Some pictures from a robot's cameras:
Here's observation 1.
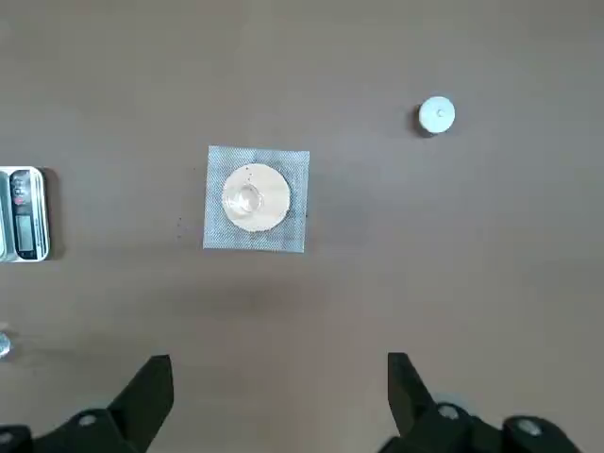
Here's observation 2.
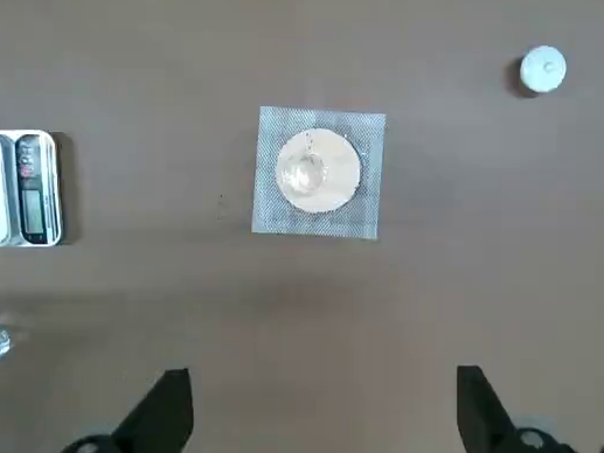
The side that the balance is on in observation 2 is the left.
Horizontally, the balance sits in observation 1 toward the left.
